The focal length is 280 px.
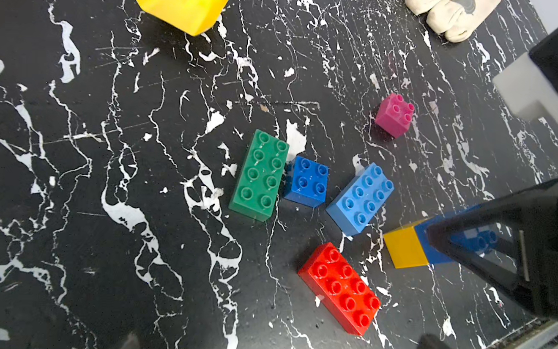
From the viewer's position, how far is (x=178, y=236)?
20.4cm

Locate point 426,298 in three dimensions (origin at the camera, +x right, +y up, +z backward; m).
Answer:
(0.142, -0.112, -0.265)

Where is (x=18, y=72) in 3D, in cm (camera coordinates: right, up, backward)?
(-18.3, 6.6, -20.3)

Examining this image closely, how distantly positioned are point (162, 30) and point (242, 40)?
0.241 ft

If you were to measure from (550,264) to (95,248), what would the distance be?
253 millimetres

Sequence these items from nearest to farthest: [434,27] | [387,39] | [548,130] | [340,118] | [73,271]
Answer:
[73,271], [340,118], [387,39], [434,27], [548,130]

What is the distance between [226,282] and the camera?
0.205 meters

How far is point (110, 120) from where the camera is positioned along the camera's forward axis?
0.703 ft

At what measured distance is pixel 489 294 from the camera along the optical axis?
0.296 meters

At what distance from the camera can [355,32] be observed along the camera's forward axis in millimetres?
356

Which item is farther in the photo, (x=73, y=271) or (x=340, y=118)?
(x=340, y=118)

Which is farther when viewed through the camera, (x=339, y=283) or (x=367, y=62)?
(x=367, y=62)

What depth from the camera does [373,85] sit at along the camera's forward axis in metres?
0.335

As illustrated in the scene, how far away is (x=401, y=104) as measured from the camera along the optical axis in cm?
30.8

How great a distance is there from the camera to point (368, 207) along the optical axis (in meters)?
0.246

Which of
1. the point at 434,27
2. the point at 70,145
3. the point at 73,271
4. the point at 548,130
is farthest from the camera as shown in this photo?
the point at 548,130

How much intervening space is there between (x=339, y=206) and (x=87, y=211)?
0.615 ft

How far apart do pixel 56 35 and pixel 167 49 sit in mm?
79

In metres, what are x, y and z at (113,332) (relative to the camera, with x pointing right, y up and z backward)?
(-0.103, -0.092, -0.171)

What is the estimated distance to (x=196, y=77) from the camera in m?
0.254

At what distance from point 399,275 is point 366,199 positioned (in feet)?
0.255

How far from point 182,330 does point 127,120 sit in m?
0.149

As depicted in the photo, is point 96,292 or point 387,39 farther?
point 387,39
